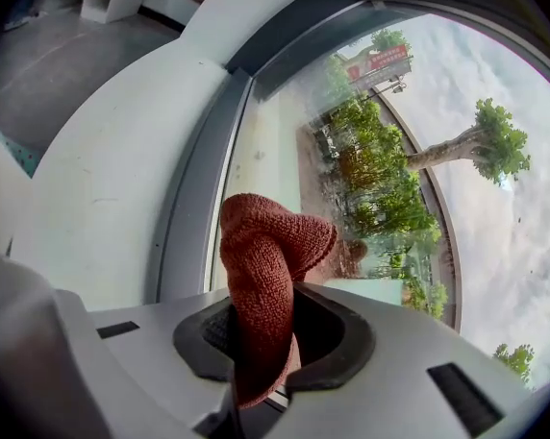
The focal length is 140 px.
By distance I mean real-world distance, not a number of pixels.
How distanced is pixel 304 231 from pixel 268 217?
24mm

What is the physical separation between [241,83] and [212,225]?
53.8 cm

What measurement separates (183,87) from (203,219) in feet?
1.355

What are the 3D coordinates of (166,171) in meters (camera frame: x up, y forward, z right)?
(0.095, 0.248, -0.222)

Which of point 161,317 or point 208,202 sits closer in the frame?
point 161,317

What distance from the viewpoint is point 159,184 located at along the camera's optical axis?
23.3 cm

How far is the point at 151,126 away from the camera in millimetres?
222

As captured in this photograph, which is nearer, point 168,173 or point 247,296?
point 247,296

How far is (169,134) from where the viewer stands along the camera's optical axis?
258 mm

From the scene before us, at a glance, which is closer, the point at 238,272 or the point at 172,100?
the point at 238,272

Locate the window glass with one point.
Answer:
[386, 158]

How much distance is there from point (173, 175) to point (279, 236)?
0.292 m

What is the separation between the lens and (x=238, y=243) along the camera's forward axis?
7.7 cm

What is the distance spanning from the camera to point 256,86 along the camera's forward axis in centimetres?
46.6

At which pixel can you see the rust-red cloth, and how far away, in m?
(264,256), 0.075 m

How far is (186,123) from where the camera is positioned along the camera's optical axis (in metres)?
0.292

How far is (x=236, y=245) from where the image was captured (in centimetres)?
7.7

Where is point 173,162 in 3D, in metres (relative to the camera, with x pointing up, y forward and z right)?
(0.118, 0.261, -0.218)

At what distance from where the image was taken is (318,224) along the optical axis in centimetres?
9.4
